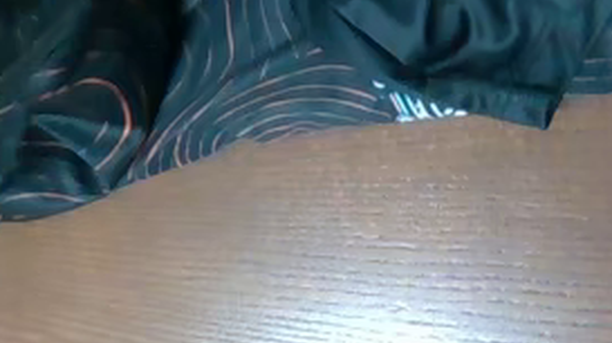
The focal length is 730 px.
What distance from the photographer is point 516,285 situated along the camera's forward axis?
0.316 meters

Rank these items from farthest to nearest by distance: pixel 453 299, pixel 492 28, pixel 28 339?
pixel 28 339 → pixel 453 299 → pixel 492 28

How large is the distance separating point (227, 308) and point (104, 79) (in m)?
0.129

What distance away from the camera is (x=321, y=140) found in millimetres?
346

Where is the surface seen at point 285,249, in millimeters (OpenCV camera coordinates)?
(-11, 38, 353)

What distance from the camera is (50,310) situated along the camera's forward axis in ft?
1.330

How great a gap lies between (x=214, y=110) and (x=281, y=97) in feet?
0.119

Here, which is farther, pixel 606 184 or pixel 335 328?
pixel 335 328

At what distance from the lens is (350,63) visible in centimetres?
32.7

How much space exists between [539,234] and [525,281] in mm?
20

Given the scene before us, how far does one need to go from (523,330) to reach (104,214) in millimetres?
218

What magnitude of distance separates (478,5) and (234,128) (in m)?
0.127

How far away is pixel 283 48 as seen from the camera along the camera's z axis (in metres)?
0.344

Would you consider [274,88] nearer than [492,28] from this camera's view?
No

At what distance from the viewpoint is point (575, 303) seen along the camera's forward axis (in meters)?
0.309

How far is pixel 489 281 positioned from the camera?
0.320 m

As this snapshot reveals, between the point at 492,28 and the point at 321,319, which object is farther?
the point at 321,319

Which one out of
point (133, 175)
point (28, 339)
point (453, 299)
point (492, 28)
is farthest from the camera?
point (28, 339)

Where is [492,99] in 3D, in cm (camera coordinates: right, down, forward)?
(7.3, -2.9, 30.3)

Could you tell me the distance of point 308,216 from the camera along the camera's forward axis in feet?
1.144

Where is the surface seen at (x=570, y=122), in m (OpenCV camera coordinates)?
(0.105, -0.020, 0.309)

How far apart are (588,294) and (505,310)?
0.106ft

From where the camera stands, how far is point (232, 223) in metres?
0.363
